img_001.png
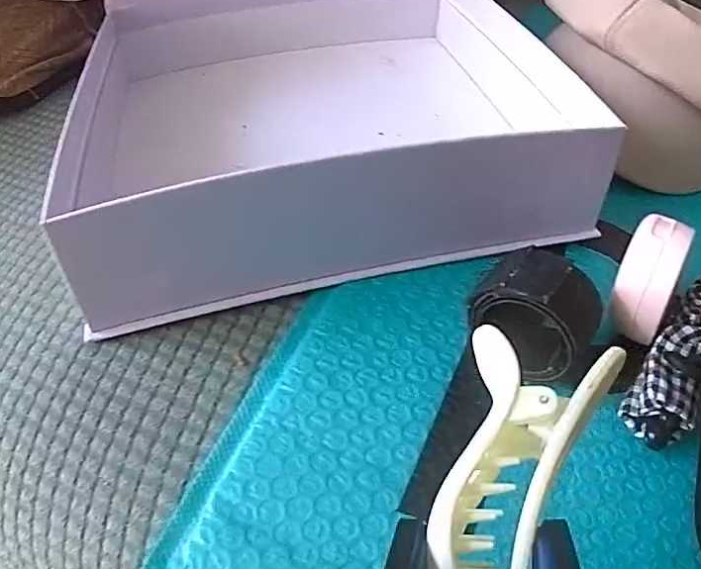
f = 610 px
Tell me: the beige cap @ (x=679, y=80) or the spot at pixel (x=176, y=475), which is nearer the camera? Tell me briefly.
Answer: It's the spot at pixel (x=176, y=475).
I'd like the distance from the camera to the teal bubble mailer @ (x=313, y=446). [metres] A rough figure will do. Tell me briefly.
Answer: Roughly 0.22 metres.
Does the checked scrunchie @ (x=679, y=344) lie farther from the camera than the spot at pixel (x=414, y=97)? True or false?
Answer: false
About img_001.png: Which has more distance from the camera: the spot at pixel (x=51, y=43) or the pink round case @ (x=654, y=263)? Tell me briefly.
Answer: Farther: the spot at pixel (x=51, y=43)
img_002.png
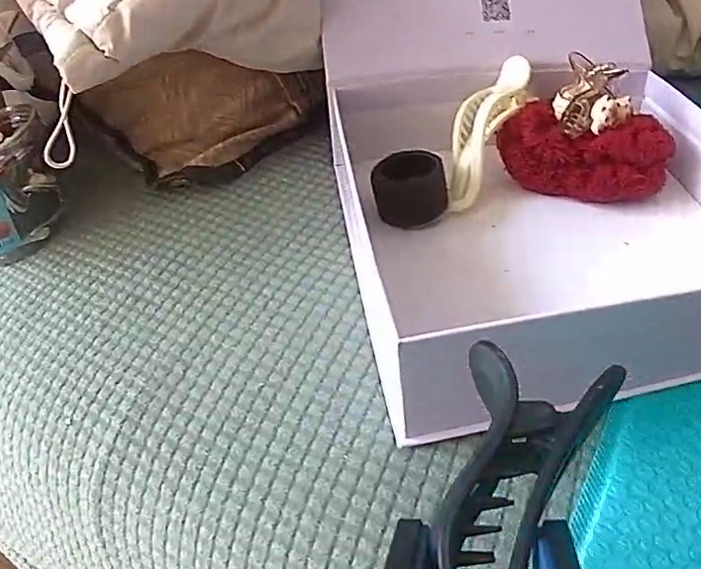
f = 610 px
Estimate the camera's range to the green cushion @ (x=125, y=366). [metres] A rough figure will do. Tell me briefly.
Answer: The depth is 0.33 metres.
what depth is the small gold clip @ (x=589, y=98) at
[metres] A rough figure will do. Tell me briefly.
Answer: Close to 0.37 metres.
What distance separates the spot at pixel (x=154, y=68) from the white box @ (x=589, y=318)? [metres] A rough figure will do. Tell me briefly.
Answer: ~0.38 metres
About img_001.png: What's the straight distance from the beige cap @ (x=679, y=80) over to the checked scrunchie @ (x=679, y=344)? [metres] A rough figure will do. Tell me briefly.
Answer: Somewhere around 0.18 metres.
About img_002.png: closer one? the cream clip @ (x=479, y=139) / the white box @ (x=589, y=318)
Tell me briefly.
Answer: The white box is closer.
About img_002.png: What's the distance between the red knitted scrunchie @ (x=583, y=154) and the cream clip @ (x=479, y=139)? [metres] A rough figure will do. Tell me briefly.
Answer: About 0.07 metres, straight-line.
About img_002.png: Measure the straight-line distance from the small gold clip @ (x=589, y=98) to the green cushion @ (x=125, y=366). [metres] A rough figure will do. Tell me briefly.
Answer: 0.33 metres
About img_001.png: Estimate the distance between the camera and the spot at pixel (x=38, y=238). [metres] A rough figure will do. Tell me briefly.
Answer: Somewhere near 0.31 metres.
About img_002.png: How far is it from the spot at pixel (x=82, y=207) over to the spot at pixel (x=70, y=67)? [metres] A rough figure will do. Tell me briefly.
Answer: Approximately 0.14 metres.
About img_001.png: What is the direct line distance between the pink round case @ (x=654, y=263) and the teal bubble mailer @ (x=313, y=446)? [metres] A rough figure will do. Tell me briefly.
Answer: approx 0.15 metres
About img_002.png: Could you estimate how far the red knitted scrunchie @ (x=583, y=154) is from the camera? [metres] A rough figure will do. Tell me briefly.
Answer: Roughly 0.38 metres from the viewpoint.
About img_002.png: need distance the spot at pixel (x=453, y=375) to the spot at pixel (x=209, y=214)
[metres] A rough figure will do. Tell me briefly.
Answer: About 0.25 metres, straight-line.
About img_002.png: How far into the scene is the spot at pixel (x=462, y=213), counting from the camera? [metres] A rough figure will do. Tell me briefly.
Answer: 0.39 metres, roughly.
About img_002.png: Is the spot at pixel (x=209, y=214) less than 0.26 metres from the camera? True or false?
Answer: false
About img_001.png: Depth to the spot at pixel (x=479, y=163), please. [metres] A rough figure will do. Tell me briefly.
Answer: That's 0.25 metres.
